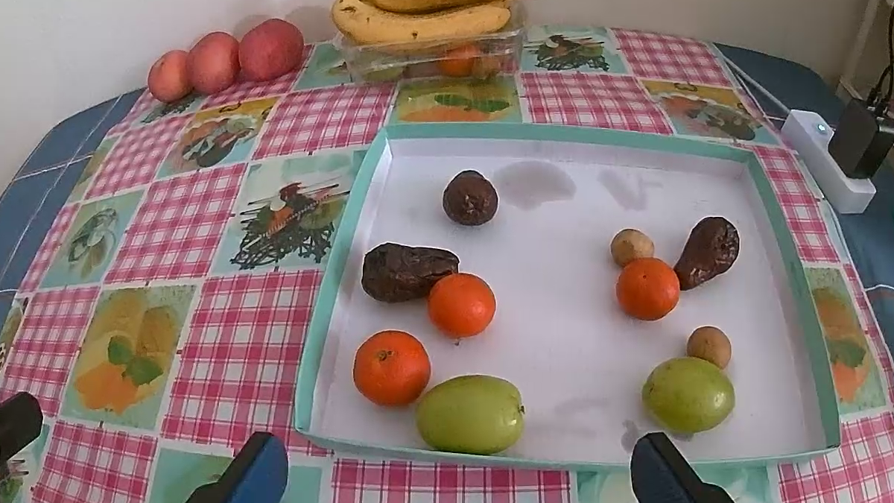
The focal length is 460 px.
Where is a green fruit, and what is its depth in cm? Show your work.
Pixel: (468, 413)
Endpoints: (415, 412), (523, 416)
Size in the image = sqrt((523 - 415)^2 + (416 - 412)^2) = 108 px
True size ≈ 4.9 cm
Depth = focal length * true size / size in the image = 460 * 4.9 / 108 = 20.9 cm
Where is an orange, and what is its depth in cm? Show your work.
Pixel: (390, 372)
Endpoints: (353, 368), (430, 368)
Size in the image = 430 - 353 = 77 px
True size ≈ 3.8 cm
Depth = focal length * true size / size in the image = 460 * 3.8 / 77 = 22.7 cm
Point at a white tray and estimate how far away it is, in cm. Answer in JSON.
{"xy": [559, 339], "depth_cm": 25.0}
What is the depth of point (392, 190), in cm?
32.1
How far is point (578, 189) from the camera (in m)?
0.307
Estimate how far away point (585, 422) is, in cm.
22.5
